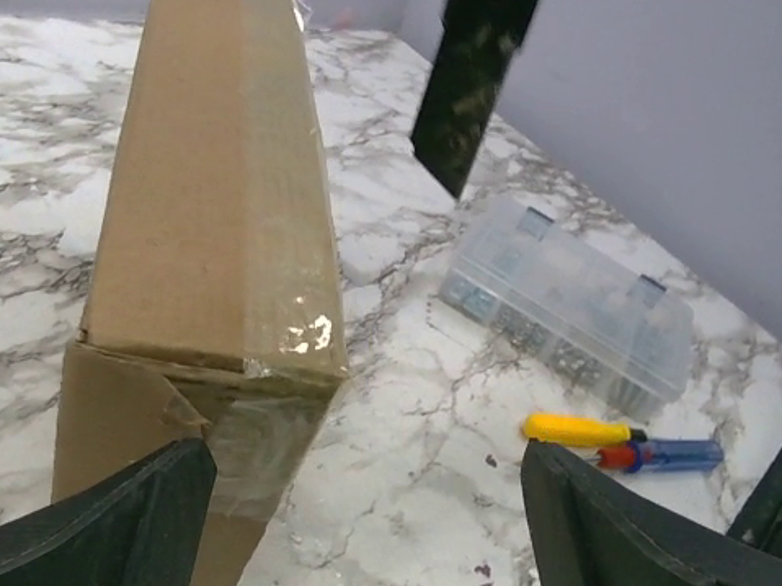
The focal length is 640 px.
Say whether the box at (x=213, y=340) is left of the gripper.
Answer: Yes.
